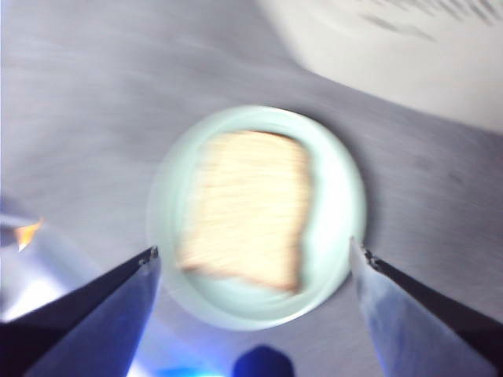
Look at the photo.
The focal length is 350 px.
Query: Which sideways direction, as seen in the image, moves the gripper toward the pale green plate at (327,254)?
Result: right
Query: Does the gripper overshoot the pale green plate at (327,254) with its fingertips when it advances 0.093 meters in its pointing direction? Reply YES or NO.
Result: NO.
Query: Horizontal direction for moving the bread at (250,204) to the pale green plate at (327,254)? (left/right)
Result: right
